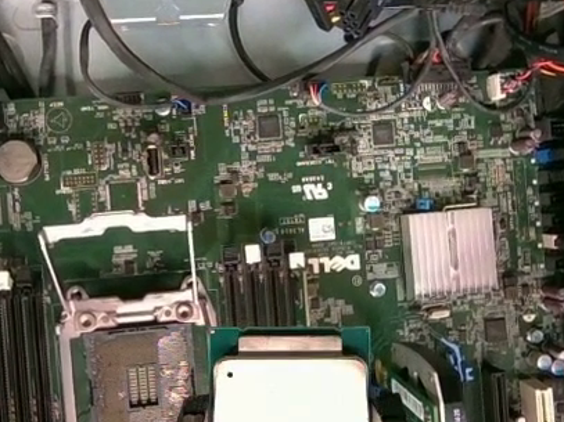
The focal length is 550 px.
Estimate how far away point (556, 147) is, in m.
0.28
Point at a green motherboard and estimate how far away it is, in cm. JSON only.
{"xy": [294, 186], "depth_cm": 27.6}
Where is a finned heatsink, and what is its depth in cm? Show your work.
Position in the image: (448, 245)
Opposite edges: (405, 257), (495, 249)
Size in the image = sqrt((495 - 405)^2 + (257 - 249)^2) = 90 px
True size ≈ 4.5 cm
Distance = focal length * true size / size in the image = 550 * 4.5 / 90 = 27.5 cm
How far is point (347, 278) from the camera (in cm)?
27.8
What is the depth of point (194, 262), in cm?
24.4
